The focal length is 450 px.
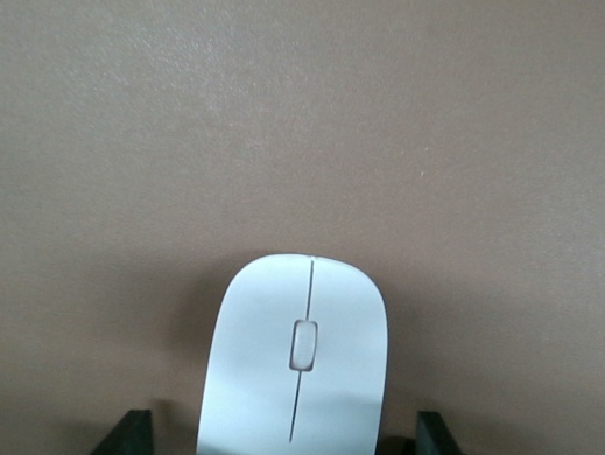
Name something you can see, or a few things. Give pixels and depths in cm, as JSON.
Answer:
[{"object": "white mouse", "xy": [292, 398], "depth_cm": 14.5}]

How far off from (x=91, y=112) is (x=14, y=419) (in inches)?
4.35

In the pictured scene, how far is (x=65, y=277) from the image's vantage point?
0.156 m

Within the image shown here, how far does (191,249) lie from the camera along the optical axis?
15.8 cm

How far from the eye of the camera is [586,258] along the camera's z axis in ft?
0.552

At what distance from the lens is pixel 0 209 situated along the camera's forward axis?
0.152m

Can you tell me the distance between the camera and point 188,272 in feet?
0.520

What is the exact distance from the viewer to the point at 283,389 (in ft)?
0.476

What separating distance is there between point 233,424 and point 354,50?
13.2 cm

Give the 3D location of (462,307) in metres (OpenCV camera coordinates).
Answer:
(0.060, 0.030, 0.166)

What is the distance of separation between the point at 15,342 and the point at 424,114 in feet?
0.535

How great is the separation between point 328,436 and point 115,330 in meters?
0.082

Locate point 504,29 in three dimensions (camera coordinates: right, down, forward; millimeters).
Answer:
(71, -69, 160)

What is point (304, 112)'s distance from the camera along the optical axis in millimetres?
157

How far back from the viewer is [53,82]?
151 mm
